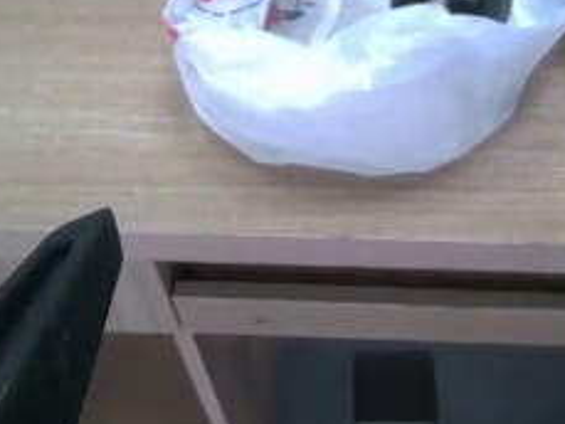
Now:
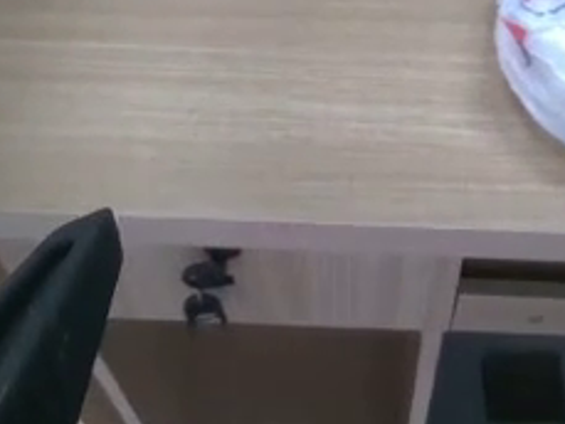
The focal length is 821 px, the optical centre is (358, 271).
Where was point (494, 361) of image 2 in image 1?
[366, 362]
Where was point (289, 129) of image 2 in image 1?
out of view
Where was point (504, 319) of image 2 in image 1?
[231, 320]
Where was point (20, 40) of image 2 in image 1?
out of view
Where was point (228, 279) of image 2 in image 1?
out of view
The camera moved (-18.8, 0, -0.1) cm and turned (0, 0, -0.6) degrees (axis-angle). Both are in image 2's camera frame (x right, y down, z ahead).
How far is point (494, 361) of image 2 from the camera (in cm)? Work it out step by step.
Match in image 1: (366, 362)
Lens distortion: small
Without the rotation = (366, 362) rotated by (0, 0, 0.6) degrees = (365, 362)
Disparity in x = 365 - 494 = -129 px
Pixels from centre = 365 - 358 = 7 px
Depth = (focal length × move right - pixels from centre × move ahead) / disparity = (821 × (-18.8) - 7 × (-0.1)) / (-129) = (-15434.8 - (-0.7)) / (-129) = -15434.1 / (-129) = 119.6 cm
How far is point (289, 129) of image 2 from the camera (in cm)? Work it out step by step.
Match in image 1: out of view, so can't triangulate
Depth by eye ≈ 48.2 cm
